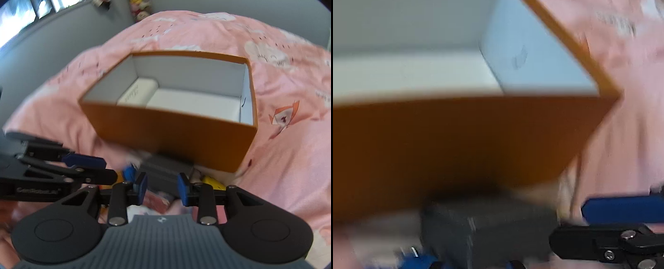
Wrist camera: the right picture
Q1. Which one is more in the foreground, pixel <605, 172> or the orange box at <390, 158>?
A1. the orange box at <390, 158>

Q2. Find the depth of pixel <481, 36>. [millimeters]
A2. 443 mm

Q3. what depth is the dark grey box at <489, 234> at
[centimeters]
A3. 20.7 cm

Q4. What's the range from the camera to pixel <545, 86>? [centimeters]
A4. 35.7 cm

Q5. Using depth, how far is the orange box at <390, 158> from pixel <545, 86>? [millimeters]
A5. 202 mm

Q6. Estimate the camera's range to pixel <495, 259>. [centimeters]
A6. 20.9 cm

